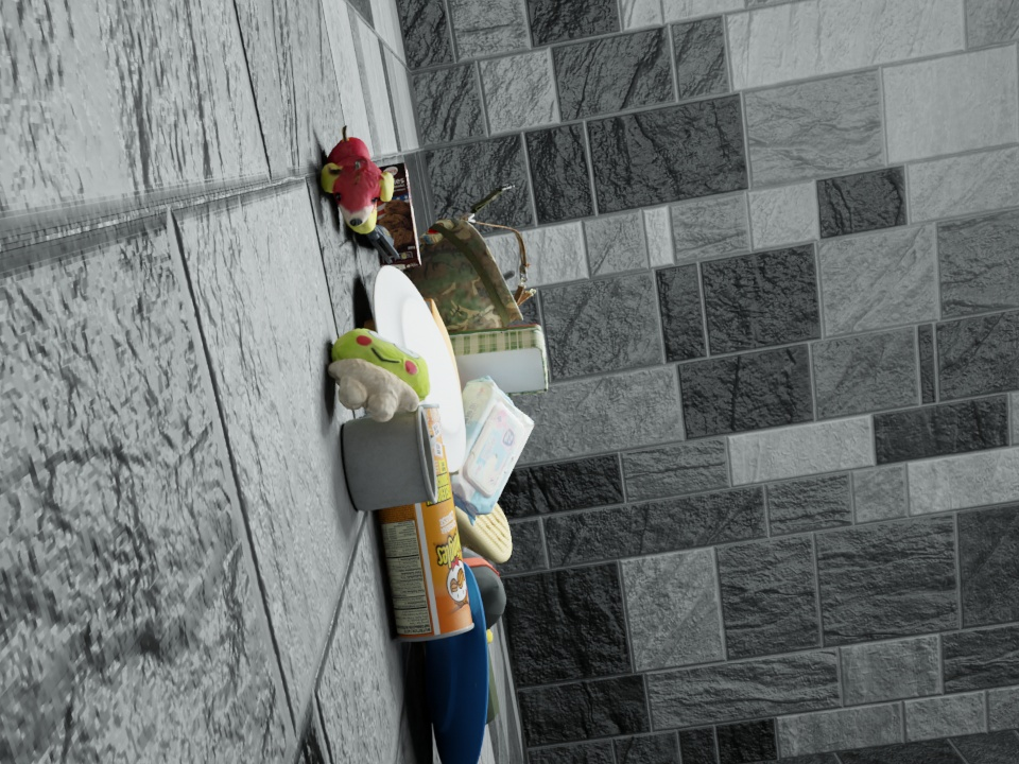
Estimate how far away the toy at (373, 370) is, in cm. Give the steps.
Edge pixels: (329, 373), (429, 373)
Actual span across the line of sight: about 8.4 cm
Span in the image = 429 - 329 = 100 px
Focal length: about 970 px
Distance = focal length * actual span / span in the image = 970 * 8.4 / 100 = 81.5 cm
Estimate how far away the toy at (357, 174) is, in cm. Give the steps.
Edge pixels: (345, 126), (367, 234)
Actual span across the line of sight: about 10.8 cm
Span in the image = sqrt((367 - 345)^2 + (234 - 126)^2) = 110 px
Distance = focal length * actual span / span in the image = 970 * 10.8 / 110 = 95.2 cm
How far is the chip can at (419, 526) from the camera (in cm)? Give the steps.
Edge pixels: (421, 408), (455, 636)
Actual span across the line of sight: about 22.1 cm
Span in the image = sqrt((455 - 421)^2 + (636 - 408)^2) = 231 px
Distance = focal length * actual span / span in the image = 970 * 22.1 / 231 = 92.8 cm
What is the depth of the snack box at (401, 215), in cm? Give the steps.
Edge pixels: (388, 164), (405, 268)
Actual span across the line of sight: about 14.3 cm
Span in the image = sqrt((405 - 388)^2 + (268 - 164)^2) = 105 px
Distance = focal length * actual span / span in the image = 970 * 14.3 / 105 = 132.1 cm
